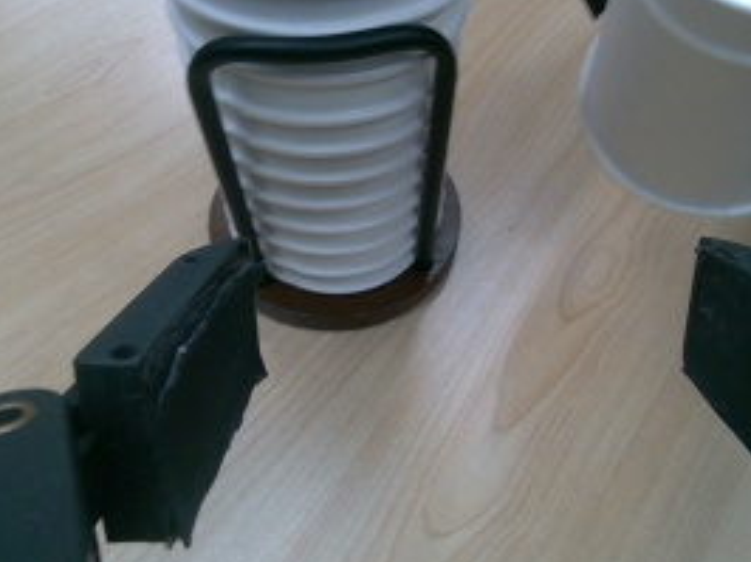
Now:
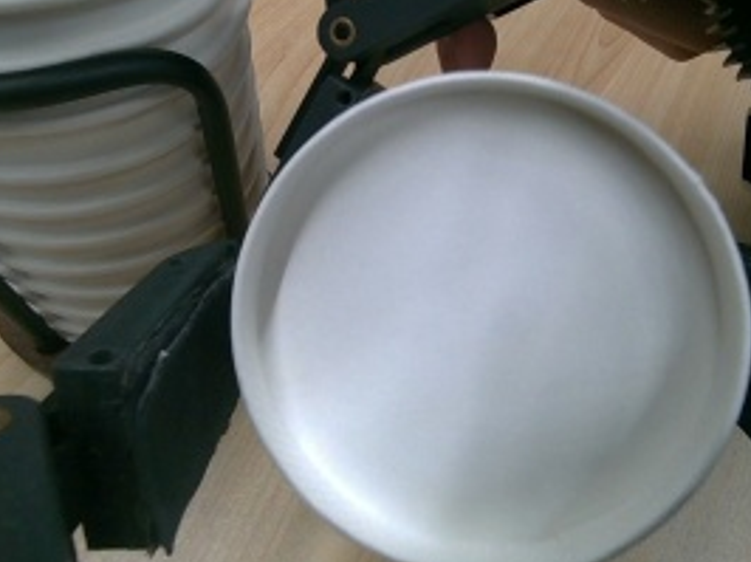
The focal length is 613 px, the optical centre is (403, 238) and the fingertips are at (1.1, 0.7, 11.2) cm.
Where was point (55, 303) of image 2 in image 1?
[280, 237]
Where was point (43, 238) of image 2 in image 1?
[294, 175]
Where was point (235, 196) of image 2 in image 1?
[440, 153]
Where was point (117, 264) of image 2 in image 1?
[340, 203]
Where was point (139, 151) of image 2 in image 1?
[384, 107]
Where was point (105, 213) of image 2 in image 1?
[345, 156]
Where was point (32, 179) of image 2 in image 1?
[304, 123]
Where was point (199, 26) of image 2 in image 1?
[445, 10]
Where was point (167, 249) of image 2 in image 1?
[376, 193]
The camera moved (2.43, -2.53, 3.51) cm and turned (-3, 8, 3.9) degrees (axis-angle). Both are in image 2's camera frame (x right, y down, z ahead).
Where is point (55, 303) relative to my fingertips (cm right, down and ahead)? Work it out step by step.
In image 1: (280, 237)
Lens distortion: small
Without the rotation = (280, 237) rotated by (3, -8, -3.9) degrees = (187, 216)
Shift in x = 187 - 55 = 132 px
Pixels from centre = 187 - 403 = -216 px
Depth = (focal length · move right - pixels from centre · move ahead) / shift = (613 · 2.43 - (-216) · 3.51) / 132 = (1489.59 - (-758.16)) / 132 = 2247.75 / 132 = 17.0 cm
Right of the camera = (x - centre x) · depth / focal length = (55 - 403) · 17.0 / 613 = -9.7 cm
Down from the camera = (y - centre y) · depth / focal length = (303 - 238) · 17.0 / 613 = 1.8 cm
Offset = (right, down, depth) - fingertips = (-9.7, 1.8, 17.0) - (1.1, 0.7, 11.2) = (-10.8, 1.1, 5.8) cm
If I closed now, would that point be between the fingertips? no
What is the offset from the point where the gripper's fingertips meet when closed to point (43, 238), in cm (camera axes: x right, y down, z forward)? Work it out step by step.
In image 1: (294, 175)
Lens distortion: small
Without the rotation = (294, 175) rotated by (3, -8, -3.9) degrees = (196, 150)
Shift in x = 196 - 43 = 153 px
Pixels from centre = 196 - 403 = -207 px
Depth = (focal length · move right - pixels from centre · move ahead) / shift = (613 · 2.43 - (-207) · 3.51) / 153 = (1489.59 - (-726.57)) / 153 = 2216.16 / 153 = 14.5 cm
Right of the camera = (x - centre x) · depth / focal length = (43 - 403) · 14.5 / 613 = -8.5 cm
Down from the camera = (y - centre y) · depth / focal length = (238 - 238) · 14.5 / 613 = 0.0 cm
Offset = (right, down, depth) - fingertips = (-8.5, 0.0, 14.5) - (1.1, 0.7, 11.2) = (-9.6, -0.7, 3.3) cm
If I closed now, would that point be between the fingertips? no
